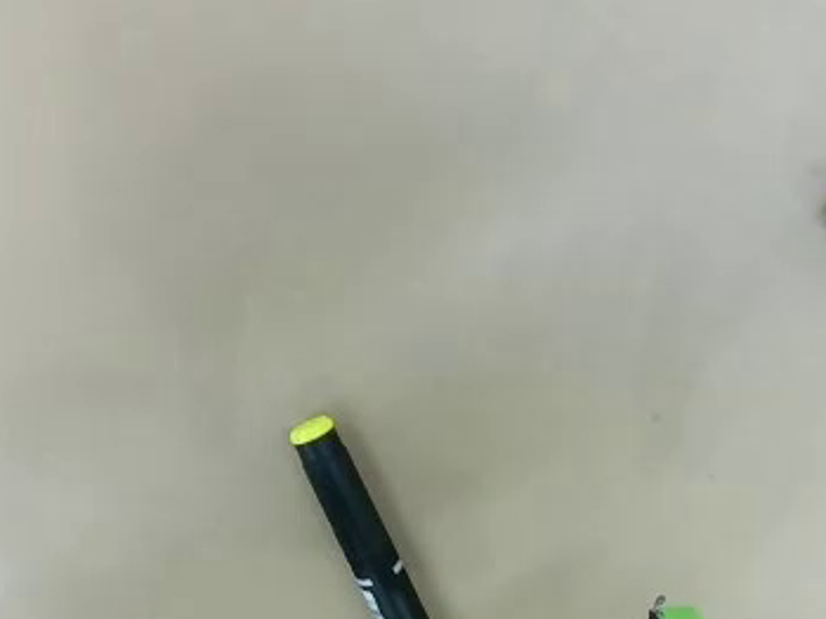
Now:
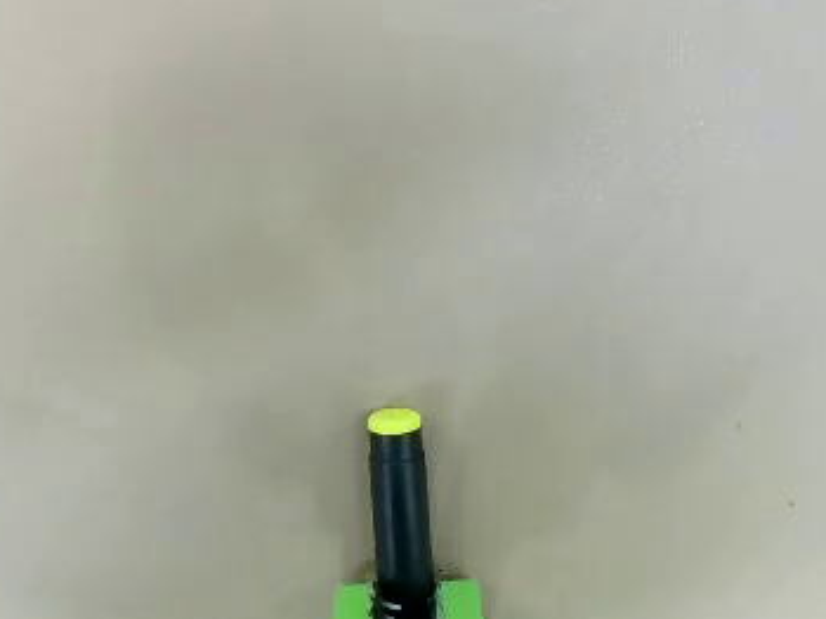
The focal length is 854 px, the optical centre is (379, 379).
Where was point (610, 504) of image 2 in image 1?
[542, 495]
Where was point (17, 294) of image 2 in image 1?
[23, 349]
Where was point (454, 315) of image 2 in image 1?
[387, 340]
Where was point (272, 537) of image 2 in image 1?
[252, 543]
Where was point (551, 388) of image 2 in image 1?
[478, 397]
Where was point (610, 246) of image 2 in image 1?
[516, 270]
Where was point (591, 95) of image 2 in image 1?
[488, 141]
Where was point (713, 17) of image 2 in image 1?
[592, 60]
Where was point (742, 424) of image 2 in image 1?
[655, 416]
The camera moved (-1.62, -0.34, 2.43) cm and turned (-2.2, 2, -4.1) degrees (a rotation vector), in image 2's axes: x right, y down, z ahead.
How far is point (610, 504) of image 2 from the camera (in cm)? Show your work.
Same point in image 1: (542, 495)
Lens distortion: small
Corrected for the turn = (542, 495) rotated by (2.2, -2, 4.1) degrees = (503, 471)
Disparity in x = 503 − 610 = -107 px
Pixels from centre = 503 − 379 = 124 px
Depth = (focal length × move right − pixels from centre × move ahead) ÷ disparity = (854 × (-1.62) − 124 × 2.43) ÷ (-107) = (-1383.48 − 301.32) ÷ (-107) = -1684.8 ÷ (-107) = 15.7 cm
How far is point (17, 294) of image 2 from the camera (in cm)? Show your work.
Same point in image 1: (23, 349)
Lens distortion: too large to triangulate
Depth by eye ≈ 14.6 cm
